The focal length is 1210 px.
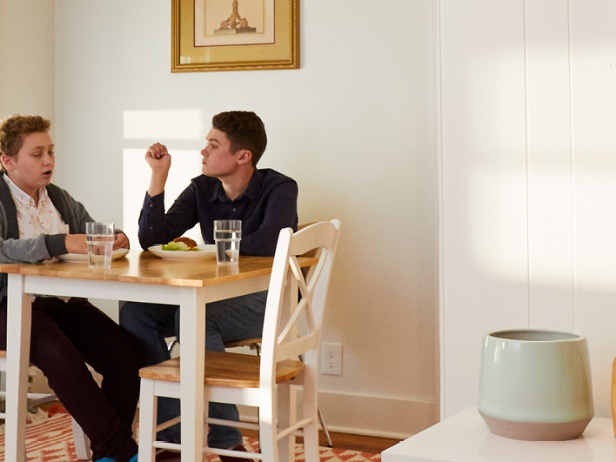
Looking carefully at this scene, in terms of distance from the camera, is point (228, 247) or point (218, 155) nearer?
point (228, 247)

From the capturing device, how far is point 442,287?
7.16 ft

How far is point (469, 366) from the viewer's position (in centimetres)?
216

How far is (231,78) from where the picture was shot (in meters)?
4.30

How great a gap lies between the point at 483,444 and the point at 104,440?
5.66ft

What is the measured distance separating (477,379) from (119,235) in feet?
5.07

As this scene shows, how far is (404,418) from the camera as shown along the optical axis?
4.11 m

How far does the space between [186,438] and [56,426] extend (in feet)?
4.31

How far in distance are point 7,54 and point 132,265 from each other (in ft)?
5.15

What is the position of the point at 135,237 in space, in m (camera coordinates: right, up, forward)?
(-0.65, -0.03, 4.47)

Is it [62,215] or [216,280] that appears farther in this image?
[62,215]

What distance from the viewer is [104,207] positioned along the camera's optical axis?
4.52 meters

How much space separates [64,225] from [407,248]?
116 cm

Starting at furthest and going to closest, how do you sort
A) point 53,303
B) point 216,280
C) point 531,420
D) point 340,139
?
point 340,139 > point 53,303 > point 216,280 > point 531,420

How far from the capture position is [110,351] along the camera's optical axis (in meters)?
3.49

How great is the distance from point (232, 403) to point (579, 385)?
1.40 metres

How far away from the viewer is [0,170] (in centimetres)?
359

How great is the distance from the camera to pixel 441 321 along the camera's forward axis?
2.17 metres

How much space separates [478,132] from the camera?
83.1 inches

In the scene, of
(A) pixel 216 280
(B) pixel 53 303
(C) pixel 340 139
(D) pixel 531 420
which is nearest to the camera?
(D) pixel 531 420

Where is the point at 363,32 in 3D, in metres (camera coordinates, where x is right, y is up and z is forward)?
(0.18, 0.67, 4.09)

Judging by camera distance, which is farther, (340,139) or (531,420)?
(340,139)

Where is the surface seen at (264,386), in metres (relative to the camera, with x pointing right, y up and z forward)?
(-0.11, -0.37, 2.89)
